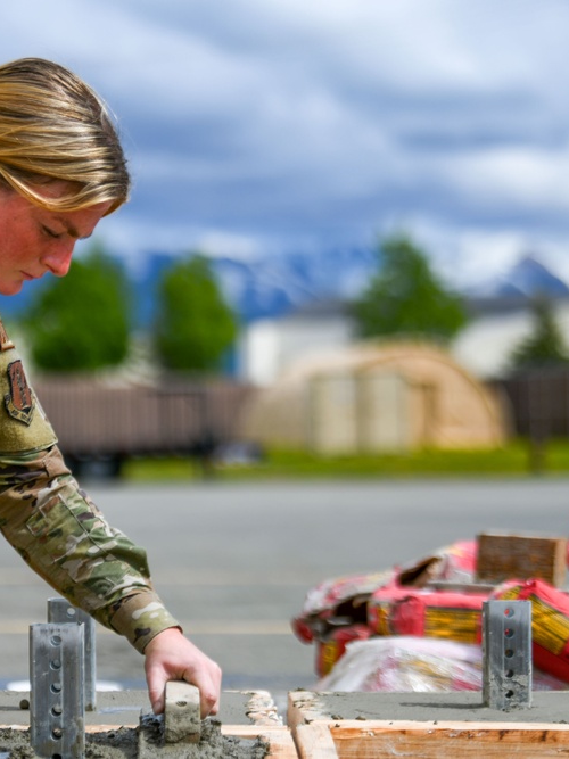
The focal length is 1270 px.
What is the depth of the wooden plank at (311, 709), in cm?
275.2
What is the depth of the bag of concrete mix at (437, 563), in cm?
412.9
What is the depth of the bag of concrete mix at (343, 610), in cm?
391.6
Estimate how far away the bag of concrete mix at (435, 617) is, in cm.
349.0
